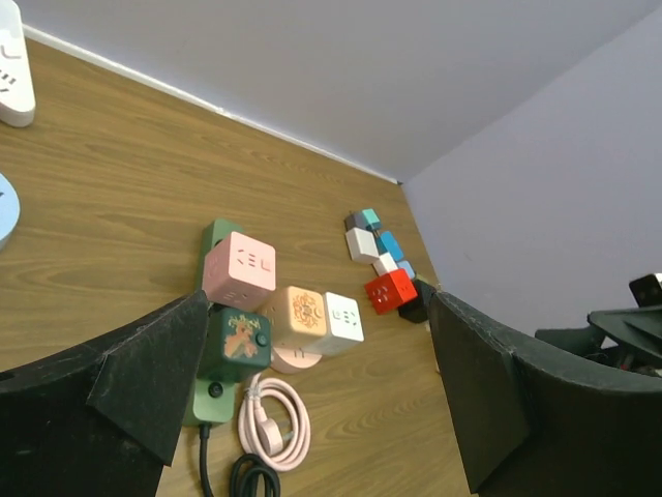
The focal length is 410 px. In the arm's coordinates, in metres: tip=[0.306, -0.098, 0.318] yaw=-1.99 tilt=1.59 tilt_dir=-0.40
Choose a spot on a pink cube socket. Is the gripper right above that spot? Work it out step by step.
Pink cube socket: at (240, 266)
Spot straight below the gripper: (67, 458)
Error right in the image: about 0.073 m
Error up in the image: about 0.181 m
Image right, in the arm's axes = (cos(yaw), sin(yaw)) = (cos(-1.99), sin(-1.99)) = (-0.407, -0.913)
Image up, in the arm's axes = (-sin(yaw), cos(yaw)) = (0.913, -0.407)
Move = error right * image right + error up * image up = 0.073 * (-0.407, -0.913) + 0.181 * (0.913, -0.407) = (0.136, -0.140) m
Goal = tip + move = (0.306, -0.098) + (0.136, -0.140) = (0.442, -0.238) m
Length of the move = sqrt(0.136^2 + (-0.140)^2) = 0.195 m
Lined up (within 0.02 m)? 0.195 >= 0.02, so no
